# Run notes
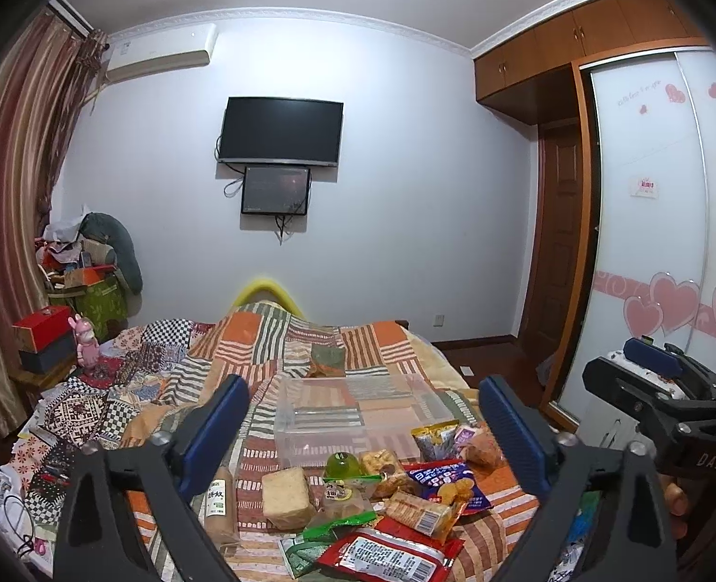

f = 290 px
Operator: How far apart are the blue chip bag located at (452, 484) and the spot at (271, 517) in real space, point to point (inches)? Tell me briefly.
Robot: Best guess: 8 inches.
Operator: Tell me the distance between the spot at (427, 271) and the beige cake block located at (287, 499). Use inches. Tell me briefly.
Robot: It's about 75 inches.
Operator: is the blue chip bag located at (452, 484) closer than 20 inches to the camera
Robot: yes
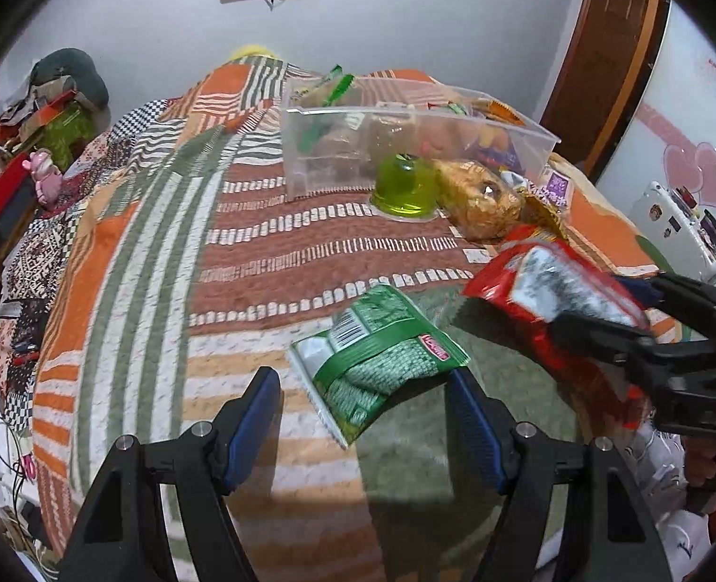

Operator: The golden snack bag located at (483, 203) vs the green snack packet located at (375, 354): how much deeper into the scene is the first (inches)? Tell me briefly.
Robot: The golden snack bag located at (483, 203) is farther by 2 inches.
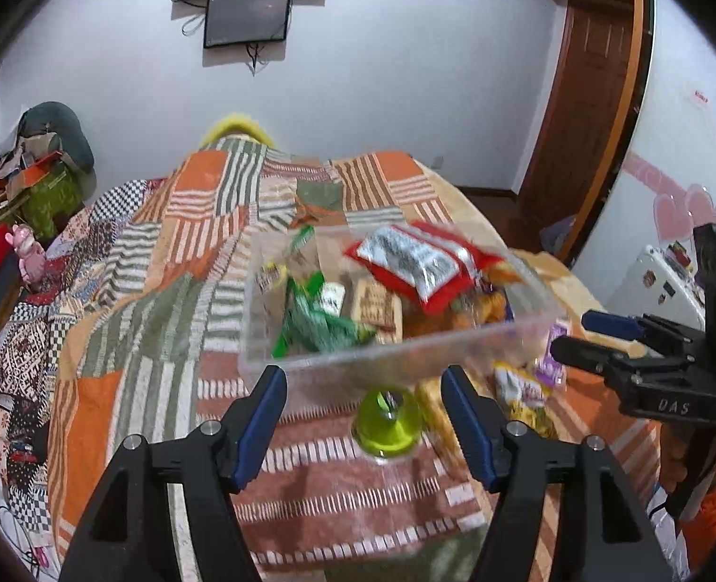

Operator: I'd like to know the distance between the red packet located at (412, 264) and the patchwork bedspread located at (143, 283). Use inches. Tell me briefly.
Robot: Close to 18 inches.
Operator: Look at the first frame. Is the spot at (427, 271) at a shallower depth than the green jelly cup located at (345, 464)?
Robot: no
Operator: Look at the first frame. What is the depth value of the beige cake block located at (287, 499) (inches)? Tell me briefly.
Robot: Depth: 10 inches.
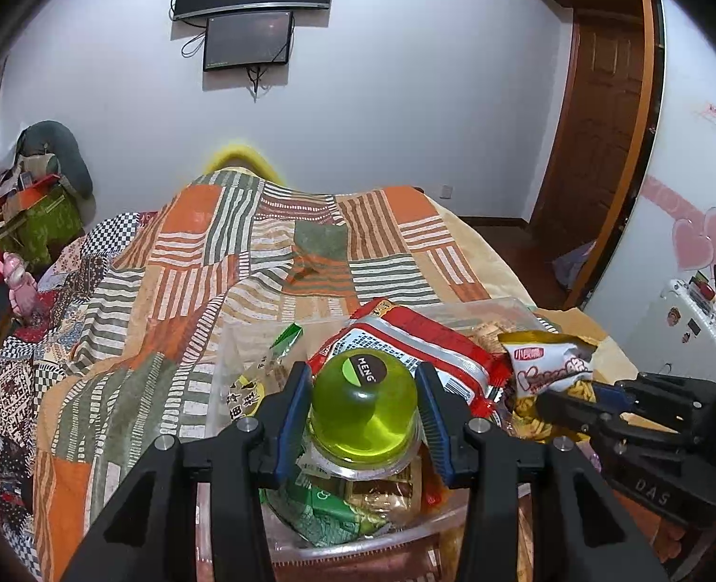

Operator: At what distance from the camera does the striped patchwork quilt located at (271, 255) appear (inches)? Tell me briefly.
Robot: The depth is 19 inches.
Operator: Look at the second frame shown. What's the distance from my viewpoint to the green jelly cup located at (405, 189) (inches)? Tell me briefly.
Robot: 8 inches or so.
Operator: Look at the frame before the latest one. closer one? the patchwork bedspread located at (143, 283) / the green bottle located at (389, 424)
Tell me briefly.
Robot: It looks like the green bottle is nearer.
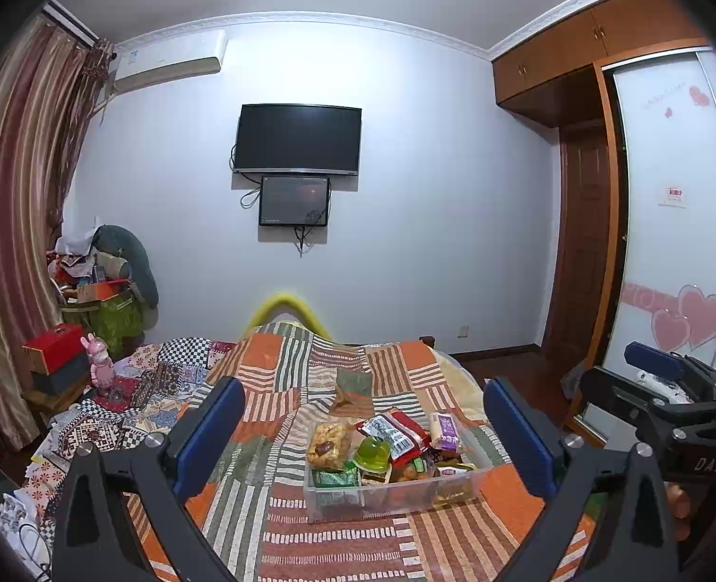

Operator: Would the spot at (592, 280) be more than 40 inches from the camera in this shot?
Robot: yes
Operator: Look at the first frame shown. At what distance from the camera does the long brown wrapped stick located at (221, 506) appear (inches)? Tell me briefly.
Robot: The long brown wrapped stick located at (221, 506) sits about 10 inches away.
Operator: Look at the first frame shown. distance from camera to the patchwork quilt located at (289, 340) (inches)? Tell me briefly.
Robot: About 35 inches.
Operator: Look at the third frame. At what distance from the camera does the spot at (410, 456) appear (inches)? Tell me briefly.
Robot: Around 7 inches.
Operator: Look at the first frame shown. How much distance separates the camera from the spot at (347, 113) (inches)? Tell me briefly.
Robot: Roughly 64 inches.
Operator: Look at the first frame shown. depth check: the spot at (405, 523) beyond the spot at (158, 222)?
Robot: no
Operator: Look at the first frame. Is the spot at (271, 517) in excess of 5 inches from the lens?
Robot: yes
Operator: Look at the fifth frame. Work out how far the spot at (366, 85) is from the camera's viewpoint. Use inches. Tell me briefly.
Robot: Somewhere near 60 inches.
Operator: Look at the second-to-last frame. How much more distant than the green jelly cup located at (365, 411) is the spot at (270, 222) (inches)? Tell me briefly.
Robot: My estimate is 17 inches.
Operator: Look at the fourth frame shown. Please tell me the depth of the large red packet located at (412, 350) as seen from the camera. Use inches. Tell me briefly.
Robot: It's about 6 inches away.
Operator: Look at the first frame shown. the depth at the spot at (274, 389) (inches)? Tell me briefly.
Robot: About 24 inches.
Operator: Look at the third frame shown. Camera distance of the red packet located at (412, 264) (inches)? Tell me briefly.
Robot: It's about 9 inches away.
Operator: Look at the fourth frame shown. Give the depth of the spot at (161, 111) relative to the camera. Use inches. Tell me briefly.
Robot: That's 38 inches.
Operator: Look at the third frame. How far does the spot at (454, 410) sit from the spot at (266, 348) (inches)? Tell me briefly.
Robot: roughly 5 inches
